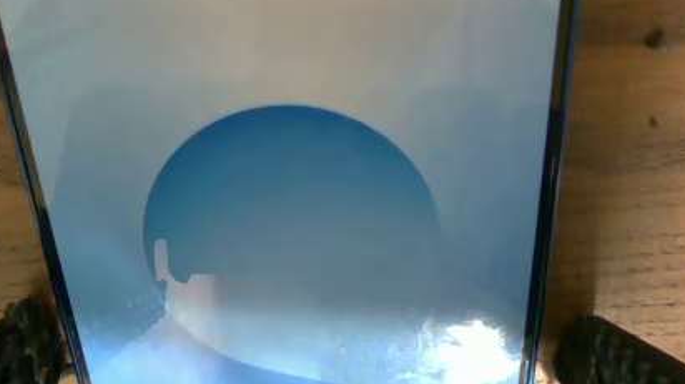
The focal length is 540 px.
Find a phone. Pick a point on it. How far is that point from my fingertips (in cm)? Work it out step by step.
Where the fingertips would meet: at (306, 346), depth: about 9.5 cm
Phone: at (280, 39), depth: about 7.5 cm
Ahead = object depth - fingertip depth = 7.5 - 9.5 = -2.0 cm
Right of the fingertips: about -0.3 cm
Down from the fingertips: about -5.0 cm
Distance = sqrt(ahead^2 + right^2 + down^2) = sqrt((-2.0)^2 + (-0.3)^2 + (-5.0)^2) = 5.4 cm
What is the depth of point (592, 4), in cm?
7.5
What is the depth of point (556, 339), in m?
0.095
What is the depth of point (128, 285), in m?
0.090
